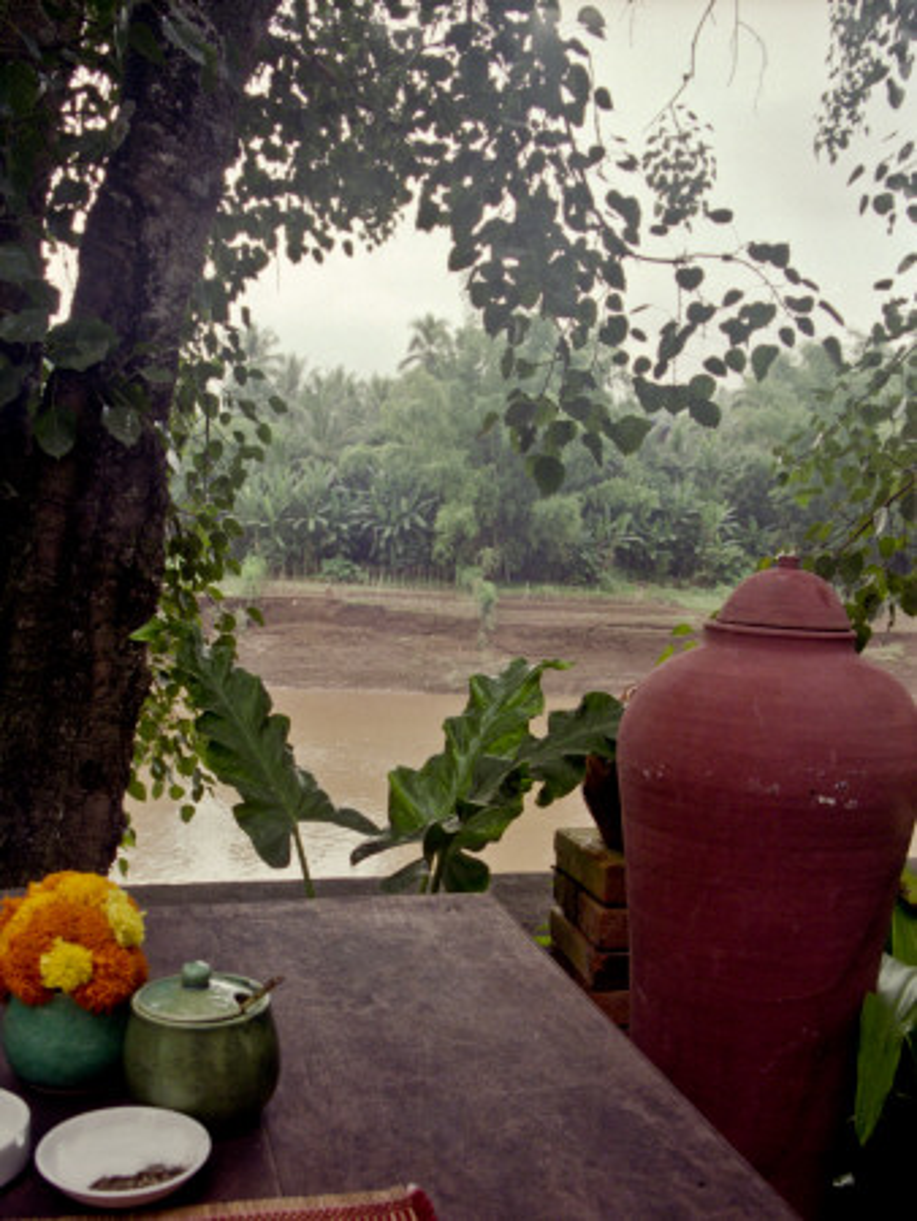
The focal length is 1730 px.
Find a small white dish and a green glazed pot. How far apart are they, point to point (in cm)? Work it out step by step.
Small white dish: at (123, 1154), depth ≈ 100.9 cm
Green glazed pot: at (202, 1045), depth ≈ 104.3 cm
Difference in the image plane ≈ 6.8 cm
Depth difference = 104.3 − 100.9 = 3.4 cm
Distance = √(difference in the image plane² + depth difference²) = √(6.8² + 3.4²) = 7.6 cm
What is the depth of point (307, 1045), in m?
1.142
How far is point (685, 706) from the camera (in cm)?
149.1
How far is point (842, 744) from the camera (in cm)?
143.4
